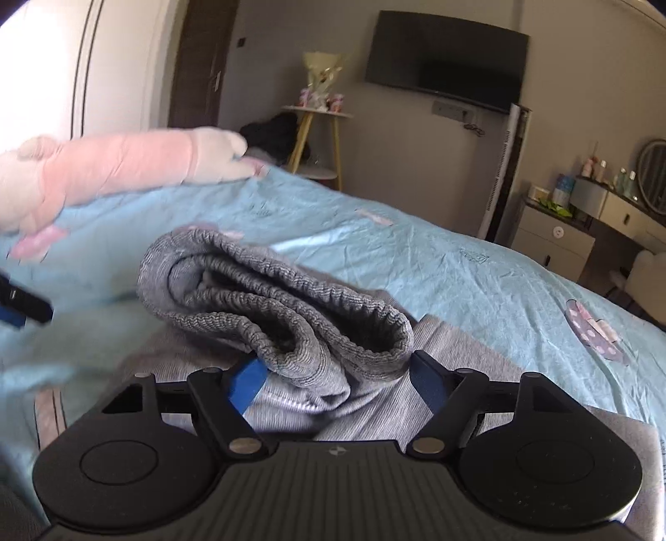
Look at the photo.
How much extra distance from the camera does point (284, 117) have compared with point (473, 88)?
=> about 0.55 m
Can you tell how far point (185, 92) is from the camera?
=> about 2.46 m
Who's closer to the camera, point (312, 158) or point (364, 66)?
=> point (364, 66)
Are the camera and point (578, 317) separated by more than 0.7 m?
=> no
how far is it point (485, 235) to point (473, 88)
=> about 0.84 m
